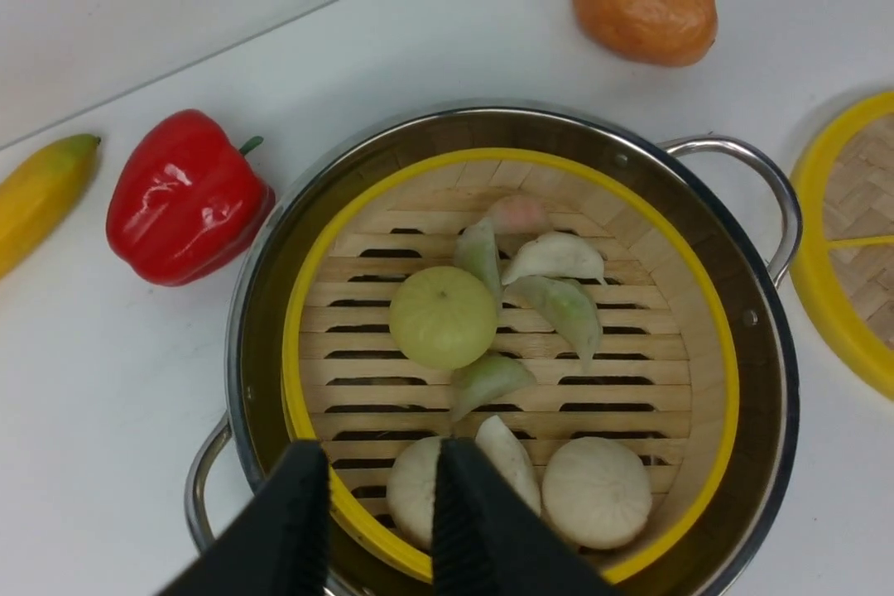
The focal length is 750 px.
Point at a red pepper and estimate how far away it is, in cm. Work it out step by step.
Position in the image: (189, 208)
Edges: (142, 277), (228, 139)
Span in pixels = sqrt((228 - 142)**2 + (277 - 139)**2) = 163 px
Actual span ~ 8.6 cm
Distance from the camera = focal length * actual span / span in pixels = 750 * 8.6 / 163 = 39.6 cm
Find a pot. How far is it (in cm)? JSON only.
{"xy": [698, 568], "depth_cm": 34.4}
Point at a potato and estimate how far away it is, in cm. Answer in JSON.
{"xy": [660, 31], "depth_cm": 44.8}
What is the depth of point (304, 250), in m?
0.378
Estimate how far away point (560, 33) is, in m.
0.519
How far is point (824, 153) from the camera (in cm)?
48.2
